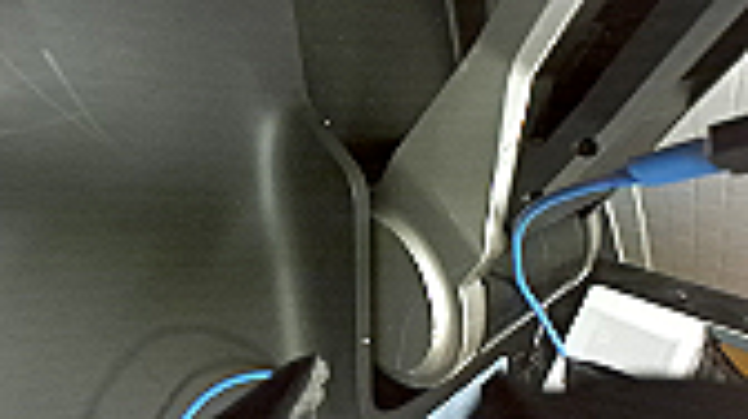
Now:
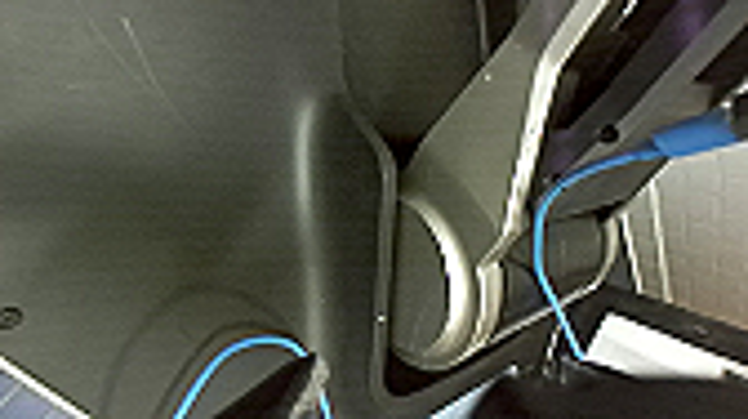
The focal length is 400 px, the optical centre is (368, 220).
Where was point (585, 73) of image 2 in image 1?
[559, 77]
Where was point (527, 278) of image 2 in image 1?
[510, 290]
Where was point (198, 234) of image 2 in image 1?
[158, 276]
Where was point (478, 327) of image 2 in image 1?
[464, 344]
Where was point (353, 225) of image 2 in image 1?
[327, 247]
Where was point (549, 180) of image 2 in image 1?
[527, 198]
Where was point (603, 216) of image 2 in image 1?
[584, 213]
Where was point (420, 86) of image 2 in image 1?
[389, 85]
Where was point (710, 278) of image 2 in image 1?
[688, 239]
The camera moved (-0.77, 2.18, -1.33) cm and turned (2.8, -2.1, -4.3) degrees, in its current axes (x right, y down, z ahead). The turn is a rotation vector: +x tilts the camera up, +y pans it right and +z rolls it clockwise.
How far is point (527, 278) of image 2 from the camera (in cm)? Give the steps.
Match in image 1: (510, 290)
Lens distortion: small
Corrected for the turn = (510, 290) rotated by (-2.8, 2.1, 4.3) degrees = (522, 323)
Disparity in y = 323 - 278 = 45 px
Pixels from centre = 323 - 220 = 103 px
Depth = (focal length · move down - pixels from centre · move ahead) / disparity = (400 · 2.18 - 103 · (-1.33)) / 45 = (872 - (-136.99)) / 45 = 1008.99 / 45 = 22.4 cm
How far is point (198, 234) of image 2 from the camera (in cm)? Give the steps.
Match in image 1: (158, 276)
Lens distortion: small
Corrected for the turn = (158, 276) rotated by (-2.8, 2.1, 4.3) degrees = (171, 280)
Disparity in y = 280 - 234 = 46 px
Pixels from centre = 280 - 220 = 60 px
Depth = (focal length · move down - pixels from centre · move ahead) / disparity = (400 · 2.18 - 60 · (-1.33)) / 46 = (872 - (-79.8)) / 46 = 951.8 / 46 = 20.7 cm
